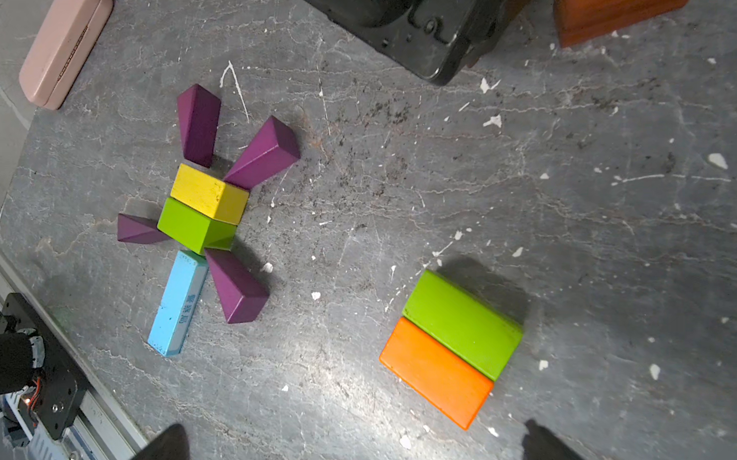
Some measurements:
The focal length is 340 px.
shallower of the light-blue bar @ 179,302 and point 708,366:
point 708,366
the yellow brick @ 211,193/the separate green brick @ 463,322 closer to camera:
the separate green brick
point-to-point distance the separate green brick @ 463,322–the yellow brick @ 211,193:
21.5 cm
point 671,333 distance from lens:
17.2 cm
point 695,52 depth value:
18.7 cm
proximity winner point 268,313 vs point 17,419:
point 268,313
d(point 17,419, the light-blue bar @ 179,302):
31.5 cm
